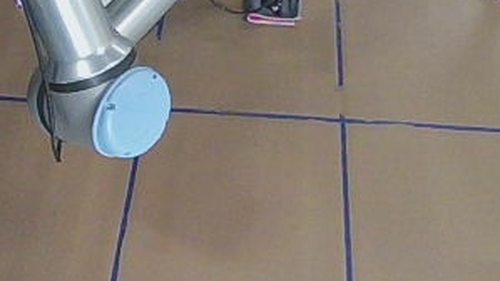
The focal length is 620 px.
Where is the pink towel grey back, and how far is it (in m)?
(280, 20), 1.394 m
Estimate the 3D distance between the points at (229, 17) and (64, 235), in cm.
61.2
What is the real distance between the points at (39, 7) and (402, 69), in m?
0.85
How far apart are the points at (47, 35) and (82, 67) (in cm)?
5.4
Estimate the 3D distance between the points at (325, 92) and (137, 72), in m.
0.61
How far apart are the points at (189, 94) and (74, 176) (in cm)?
28.7
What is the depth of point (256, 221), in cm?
110.6
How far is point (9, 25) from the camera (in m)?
1.38
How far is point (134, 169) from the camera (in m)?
1.17
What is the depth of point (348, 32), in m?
1.37
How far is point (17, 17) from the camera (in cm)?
139.8
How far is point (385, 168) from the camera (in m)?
1.17
